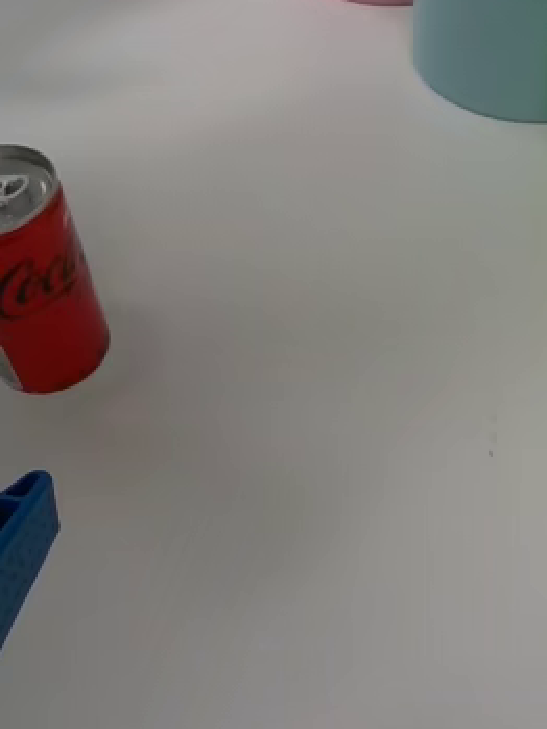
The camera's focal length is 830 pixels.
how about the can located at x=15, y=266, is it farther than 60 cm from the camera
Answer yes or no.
No
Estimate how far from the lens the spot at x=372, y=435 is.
It's about 35 cm away.
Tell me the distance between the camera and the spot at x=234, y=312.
40 cm.
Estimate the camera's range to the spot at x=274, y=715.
Roughly 29 cm from the viewpoint.
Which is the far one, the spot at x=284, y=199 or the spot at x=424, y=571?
The spot at x=284, y=199, it's more distant.
